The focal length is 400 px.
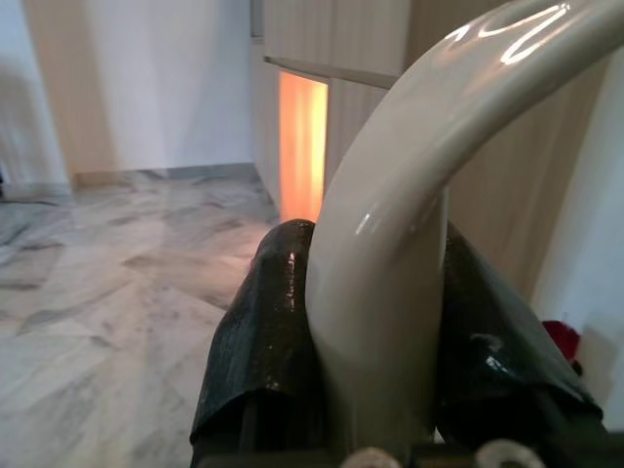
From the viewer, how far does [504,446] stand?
63mm

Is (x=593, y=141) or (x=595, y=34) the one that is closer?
(x=595, y=34)

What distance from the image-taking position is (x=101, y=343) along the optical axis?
44.82 inches

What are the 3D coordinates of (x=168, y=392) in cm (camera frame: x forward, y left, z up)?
(98.1, 35.9, -41.2)

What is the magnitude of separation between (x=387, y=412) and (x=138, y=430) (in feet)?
3.315

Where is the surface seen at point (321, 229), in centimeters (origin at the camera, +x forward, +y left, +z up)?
(6.1, -0.1, 0.0)

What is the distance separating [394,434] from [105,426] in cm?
104.4

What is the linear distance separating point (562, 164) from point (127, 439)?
3.610ft

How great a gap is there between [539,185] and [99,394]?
1.127 metres

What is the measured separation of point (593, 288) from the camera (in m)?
0.806

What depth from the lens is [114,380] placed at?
3.329 ft

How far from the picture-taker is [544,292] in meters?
0.920

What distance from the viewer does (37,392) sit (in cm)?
97.5

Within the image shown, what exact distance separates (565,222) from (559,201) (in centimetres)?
5.0

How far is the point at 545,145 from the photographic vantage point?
2.592ft

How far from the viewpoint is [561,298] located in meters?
0.878

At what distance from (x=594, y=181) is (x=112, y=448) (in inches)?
45.29

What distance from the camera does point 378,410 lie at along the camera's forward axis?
2.42 inches

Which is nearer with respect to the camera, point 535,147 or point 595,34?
point 595,34

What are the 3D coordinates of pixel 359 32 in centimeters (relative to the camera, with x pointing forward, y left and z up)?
(81.2, -9.7, 40.1)

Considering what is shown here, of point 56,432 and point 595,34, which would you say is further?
point 56,432
